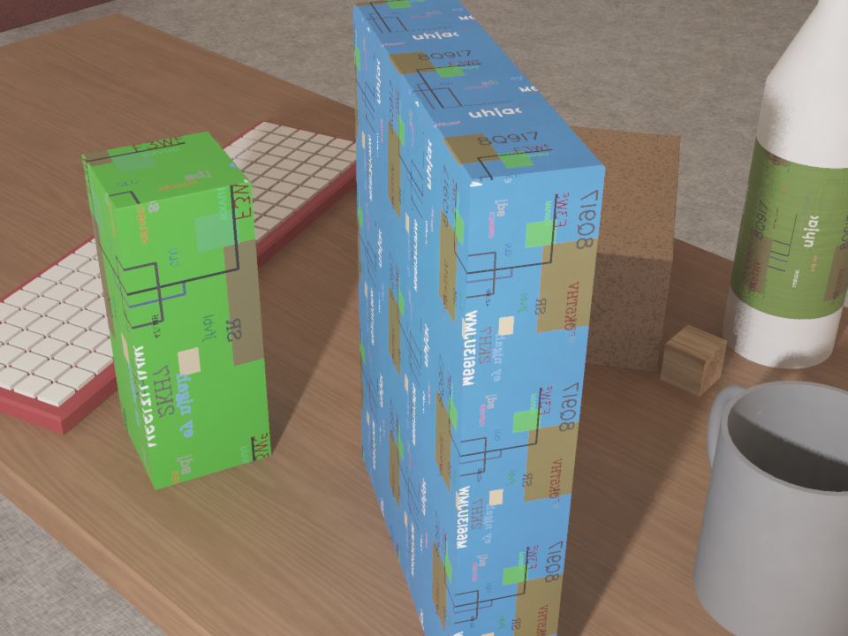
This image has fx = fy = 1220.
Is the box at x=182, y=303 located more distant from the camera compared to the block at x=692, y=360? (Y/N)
N
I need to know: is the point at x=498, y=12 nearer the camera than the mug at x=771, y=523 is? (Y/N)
N
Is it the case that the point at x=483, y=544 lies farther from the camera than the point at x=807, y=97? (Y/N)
N
